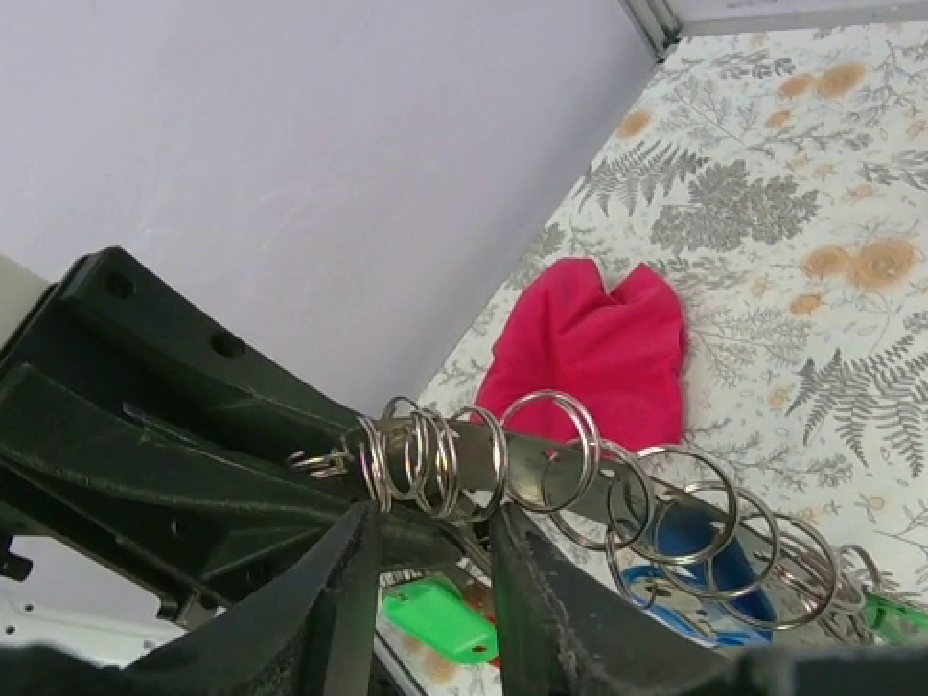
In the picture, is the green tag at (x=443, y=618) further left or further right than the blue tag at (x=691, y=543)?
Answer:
left
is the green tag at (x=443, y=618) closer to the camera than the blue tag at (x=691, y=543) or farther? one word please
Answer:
farther
